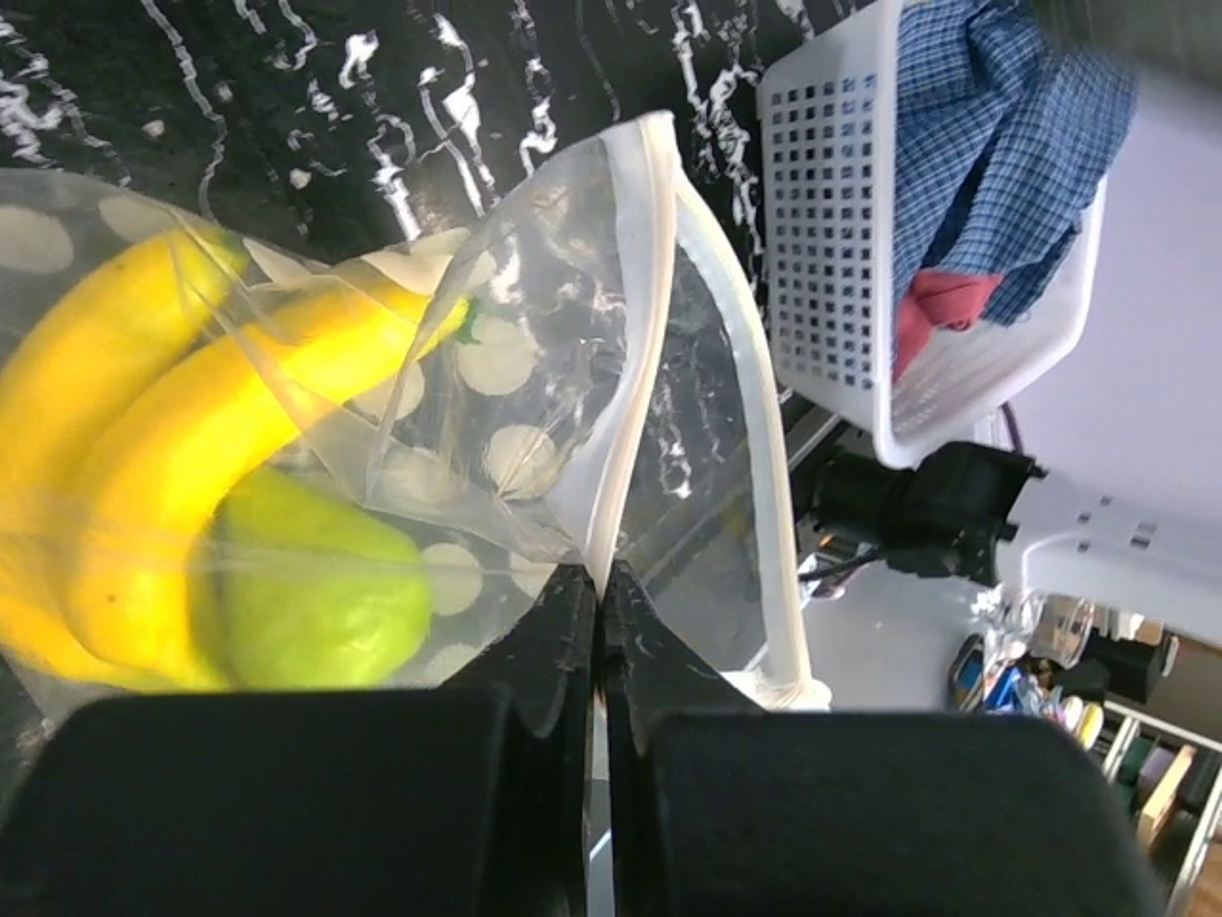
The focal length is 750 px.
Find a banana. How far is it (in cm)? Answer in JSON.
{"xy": [159, 472], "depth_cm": 21.8}
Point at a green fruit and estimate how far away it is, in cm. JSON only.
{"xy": [325, 587], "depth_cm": 24.5}
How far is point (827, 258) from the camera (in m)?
0.417
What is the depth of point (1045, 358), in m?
0.580
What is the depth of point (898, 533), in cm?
49.1
